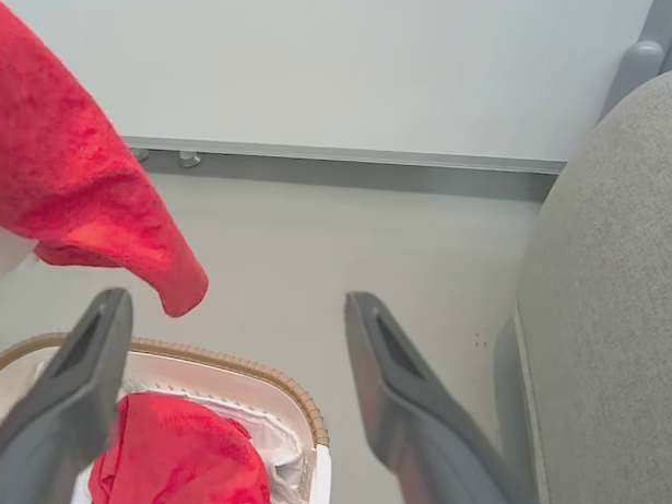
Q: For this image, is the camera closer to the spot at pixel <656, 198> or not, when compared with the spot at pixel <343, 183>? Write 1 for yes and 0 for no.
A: 1
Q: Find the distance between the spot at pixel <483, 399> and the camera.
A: 60.3 cm
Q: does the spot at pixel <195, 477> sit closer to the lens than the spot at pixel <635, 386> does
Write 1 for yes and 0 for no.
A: 0
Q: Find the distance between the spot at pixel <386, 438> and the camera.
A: 8.5 cm
